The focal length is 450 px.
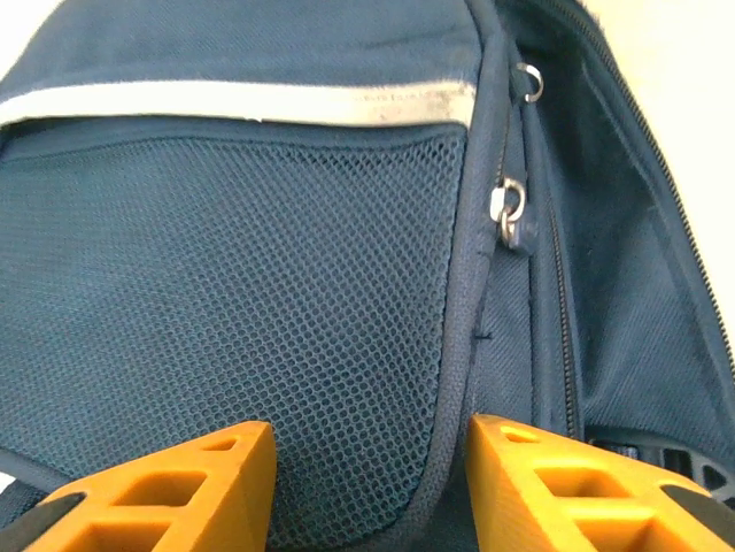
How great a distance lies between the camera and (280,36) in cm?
12.9

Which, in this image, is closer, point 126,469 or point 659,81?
point 126,469

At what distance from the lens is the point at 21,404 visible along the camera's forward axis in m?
0.121

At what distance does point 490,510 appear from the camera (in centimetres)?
7.7

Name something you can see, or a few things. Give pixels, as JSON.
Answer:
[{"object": "mesh pocket", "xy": [230, 299]}]

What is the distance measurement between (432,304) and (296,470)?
0.045 metres

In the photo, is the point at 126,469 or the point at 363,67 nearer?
the point at 126,469

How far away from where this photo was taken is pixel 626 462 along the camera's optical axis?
69 millimetres

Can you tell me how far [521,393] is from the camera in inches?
4.09

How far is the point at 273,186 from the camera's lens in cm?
11.8

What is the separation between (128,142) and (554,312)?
13.3cm

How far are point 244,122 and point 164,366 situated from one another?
0.225 ft

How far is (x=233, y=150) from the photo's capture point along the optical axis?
12.5cm

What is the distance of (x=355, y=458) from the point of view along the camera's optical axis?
0.091 metres

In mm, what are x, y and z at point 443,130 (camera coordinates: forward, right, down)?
(104, 19, -34)

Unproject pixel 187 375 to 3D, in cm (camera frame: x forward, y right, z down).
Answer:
(11.0, -4.3, 2.4)

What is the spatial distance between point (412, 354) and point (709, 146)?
14.5 cm

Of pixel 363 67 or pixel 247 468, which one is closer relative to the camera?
pixel 247 468
